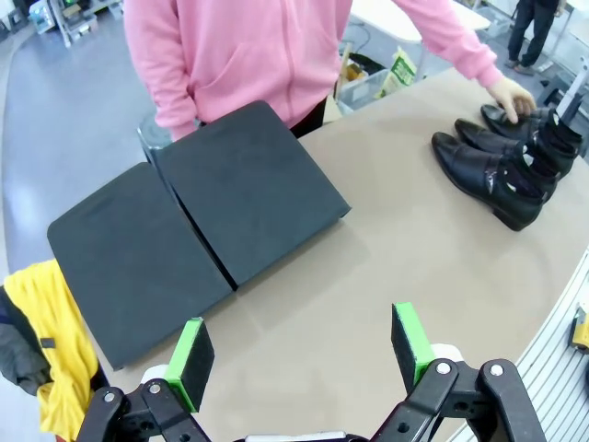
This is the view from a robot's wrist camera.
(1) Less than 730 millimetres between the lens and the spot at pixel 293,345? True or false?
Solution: true
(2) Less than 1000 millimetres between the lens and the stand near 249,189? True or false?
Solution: true
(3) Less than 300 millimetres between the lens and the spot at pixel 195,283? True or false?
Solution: false
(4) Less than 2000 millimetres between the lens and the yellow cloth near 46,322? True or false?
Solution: true
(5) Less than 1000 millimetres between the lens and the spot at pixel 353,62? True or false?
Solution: false
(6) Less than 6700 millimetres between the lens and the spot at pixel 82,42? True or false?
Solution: true
